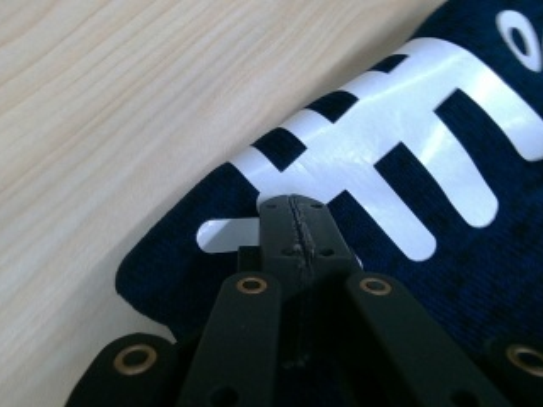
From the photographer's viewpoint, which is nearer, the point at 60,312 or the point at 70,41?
the point at 60,312

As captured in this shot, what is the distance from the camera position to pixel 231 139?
0.147 m

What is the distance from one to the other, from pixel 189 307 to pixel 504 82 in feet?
0.457

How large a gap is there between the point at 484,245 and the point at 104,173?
139mm

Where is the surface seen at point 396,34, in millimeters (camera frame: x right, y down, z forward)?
(60, -82, 179)

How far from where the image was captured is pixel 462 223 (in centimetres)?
13.1

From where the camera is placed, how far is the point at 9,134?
132 millimetres

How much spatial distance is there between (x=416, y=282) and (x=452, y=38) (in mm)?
93

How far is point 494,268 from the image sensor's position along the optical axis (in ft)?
0.425

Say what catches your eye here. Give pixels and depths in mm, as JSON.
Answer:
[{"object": "garment", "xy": [492, 280], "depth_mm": 128}]

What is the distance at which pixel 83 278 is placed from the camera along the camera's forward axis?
122 millimetres

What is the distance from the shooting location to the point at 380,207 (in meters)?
0.124

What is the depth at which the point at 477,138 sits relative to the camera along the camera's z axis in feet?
0.440

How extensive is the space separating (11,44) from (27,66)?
13 mm

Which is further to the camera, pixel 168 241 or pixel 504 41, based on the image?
pixel 504 41

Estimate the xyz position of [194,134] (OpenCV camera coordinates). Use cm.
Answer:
(-3.1, -2.7, 14.4)

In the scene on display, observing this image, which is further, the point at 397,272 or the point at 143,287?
the point at 397,272

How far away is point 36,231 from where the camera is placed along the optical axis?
0.123 m
